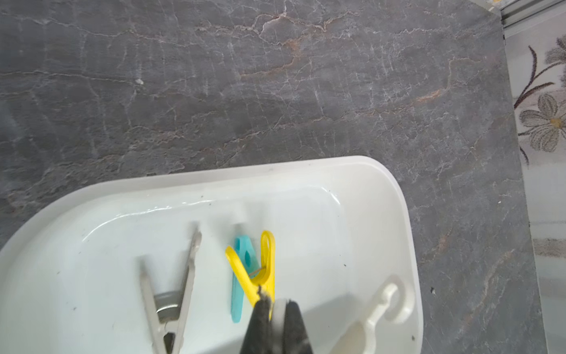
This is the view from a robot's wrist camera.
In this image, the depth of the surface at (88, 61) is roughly 17 centimeters.
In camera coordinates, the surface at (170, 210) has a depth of 18 centimeters.
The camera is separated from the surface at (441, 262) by 34 centimeters.
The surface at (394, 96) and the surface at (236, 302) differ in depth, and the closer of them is the surface at (236, 302).
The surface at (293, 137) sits 24 centimeters from the camera.
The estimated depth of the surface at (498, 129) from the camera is 44 centimeters.
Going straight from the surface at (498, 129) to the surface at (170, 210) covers 51 centimeters.
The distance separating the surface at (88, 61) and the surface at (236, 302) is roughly 18 centimeters.
